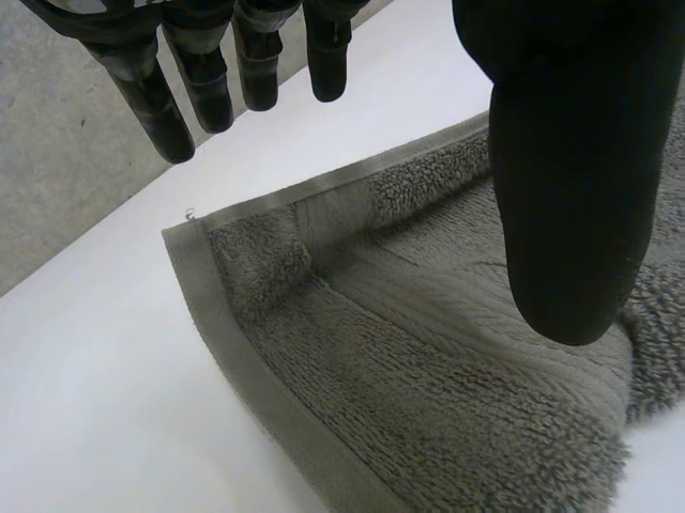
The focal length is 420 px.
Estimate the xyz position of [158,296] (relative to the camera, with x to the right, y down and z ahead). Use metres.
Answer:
(-0.163, 0.032, 0.369)

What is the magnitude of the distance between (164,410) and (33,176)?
0.372 m

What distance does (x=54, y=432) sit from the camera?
0.957 ft

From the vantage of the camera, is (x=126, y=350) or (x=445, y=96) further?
(x=445, y=96)

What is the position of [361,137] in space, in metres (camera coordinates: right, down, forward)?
(0.018, -0.126, 0.430)

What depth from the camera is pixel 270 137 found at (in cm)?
50.5

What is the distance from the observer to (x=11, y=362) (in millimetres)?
380

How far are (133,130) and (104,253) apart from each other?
16.4 centimetres

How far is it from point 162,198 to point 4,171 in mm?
164

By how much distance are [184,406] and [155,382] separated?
0.041m

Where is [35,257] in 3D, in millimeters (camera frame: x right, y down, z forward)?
(-372, -4, 504)

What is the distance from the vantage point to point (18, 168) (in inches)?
18.40

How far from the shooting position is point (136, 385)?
0.297 metres

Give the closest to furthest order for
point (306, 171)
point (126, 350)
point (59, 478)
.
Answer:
point (59, 478), point (126, 350), point (306, 171)

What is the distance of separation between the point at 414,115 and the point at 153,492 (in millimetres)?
378

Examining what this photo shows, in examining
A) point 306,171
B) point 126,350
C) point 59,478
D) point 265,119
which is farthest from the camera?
point 265,119

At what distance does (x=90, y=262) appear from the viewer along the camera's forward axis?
1.525 ft

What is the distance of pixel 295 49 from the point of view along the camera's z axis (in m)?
0.610

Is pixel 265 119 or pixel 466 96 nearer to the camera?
pixel 466 96

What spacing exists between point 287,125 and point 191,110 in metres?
0.143

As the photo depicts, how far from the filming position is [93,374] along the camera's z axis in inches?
12.72

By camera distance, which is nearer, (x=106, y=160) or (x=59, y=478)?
(x=59, y=478)

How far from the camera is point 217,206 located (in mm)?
443
